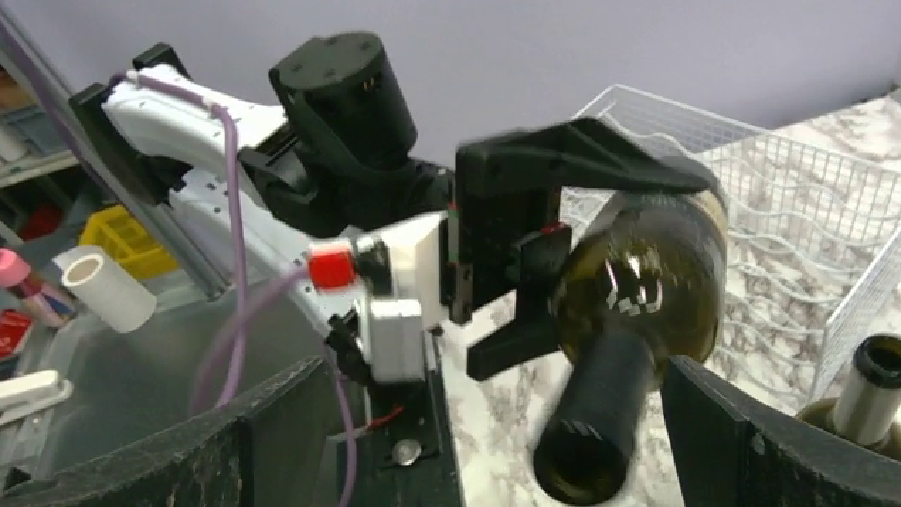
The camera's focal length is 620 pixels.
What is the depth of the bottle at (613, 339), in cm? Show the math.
True span ≈ 6.1 cm
Edge pixels: (558, 333), (712, 350)
Span in pixels = sqrt((712 - 558)^2 + (350 - 333)^2) = 155 px
Depth = focal length * true span / span in pixels = 620 * 6.1 / 155 = 24.4 cm
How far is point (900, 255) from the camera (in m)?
0.586
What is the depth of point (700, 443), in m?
0.118
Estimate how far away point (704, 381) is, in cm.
11.9
